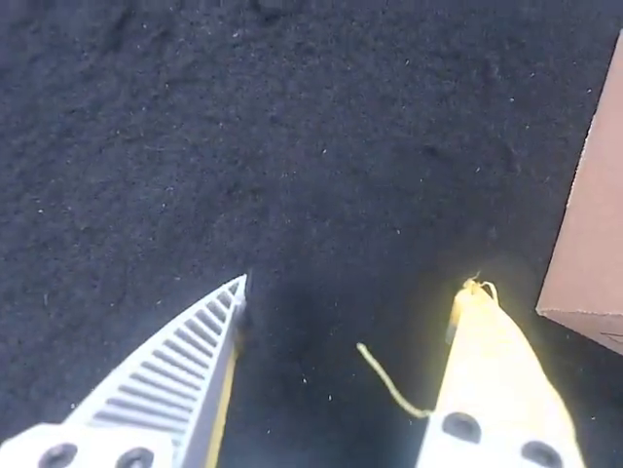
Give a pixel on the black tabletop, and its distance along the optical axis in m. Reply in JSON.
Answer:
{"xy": [195, 116], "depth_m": 0.175}

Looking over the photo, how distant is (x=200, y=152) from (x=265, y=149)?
26mm

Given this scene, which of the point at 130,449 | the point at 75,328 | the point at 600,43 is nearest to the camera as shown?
the point at 130,449

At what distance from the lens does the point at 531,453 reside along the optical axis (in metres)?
0.073

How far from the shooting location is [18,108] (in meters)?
0.162

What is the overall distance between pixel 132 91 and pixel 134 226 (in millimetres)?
53

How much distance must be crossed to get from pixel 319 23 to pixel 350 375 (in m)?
0.147

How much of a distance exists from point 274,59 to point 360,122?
0.045 metres

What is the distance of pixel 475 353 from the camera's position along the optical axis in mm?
99

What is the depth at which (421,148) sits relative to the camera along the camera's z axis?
0.635 feet

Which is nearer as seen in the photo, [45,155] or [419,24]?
[45,155]

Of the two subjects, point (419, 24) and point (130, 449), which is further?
point (419, 24)

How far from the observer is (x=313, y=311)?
174 mm

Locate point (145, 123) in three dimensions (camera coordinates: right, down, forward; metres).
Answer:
(-0.060, -0.040, 0.171)

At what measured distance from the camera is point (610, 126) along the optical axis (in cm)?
20.1

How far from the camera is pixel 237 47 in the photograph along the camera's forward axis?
0.183 metres

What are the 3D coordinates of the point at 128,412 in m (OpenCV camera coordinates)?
(-0.032, 0.034, 0.083)

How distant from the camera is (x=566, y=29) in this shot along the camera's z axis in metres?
0.219
